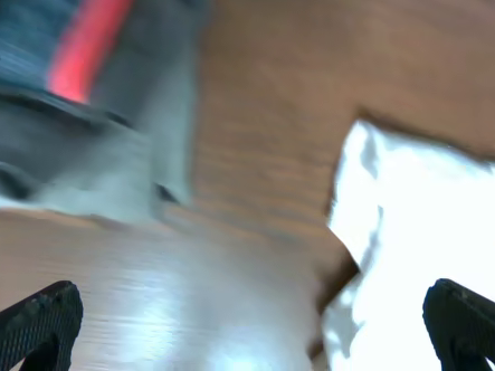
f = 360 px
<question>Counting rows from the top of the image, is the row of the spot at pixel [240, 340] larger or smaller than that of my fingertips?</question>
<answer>larger</answer>
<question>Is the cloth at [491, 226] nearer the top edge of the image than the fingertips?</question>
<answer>yes</answer>
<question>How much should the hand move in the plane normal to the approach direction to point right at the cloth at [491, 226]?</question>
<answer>21.3 centimetres right; 11.5 centimetres down</answer>
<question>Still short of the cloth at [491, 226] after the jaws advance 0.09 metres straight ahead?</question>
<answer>yes</answer>
